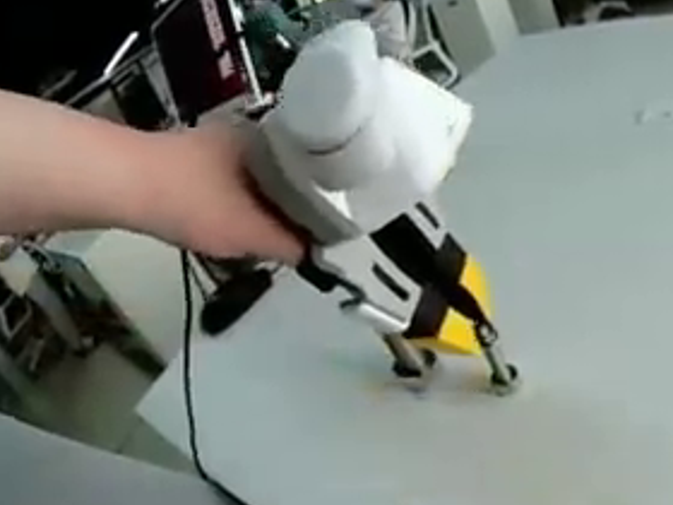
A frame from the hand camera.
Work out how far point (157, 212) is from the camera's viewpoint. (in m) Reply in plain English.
Somewhere near 0.23 meters.
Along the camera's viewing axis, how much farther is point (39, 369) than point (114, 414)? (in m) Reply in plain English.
My estimate is 1.47 meters.
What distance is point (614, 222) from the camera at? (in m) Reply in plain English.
It's roughly 0.40 meters from the lens.
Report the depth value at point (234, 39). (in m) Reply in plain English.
I'd estimate 0.74 meters.
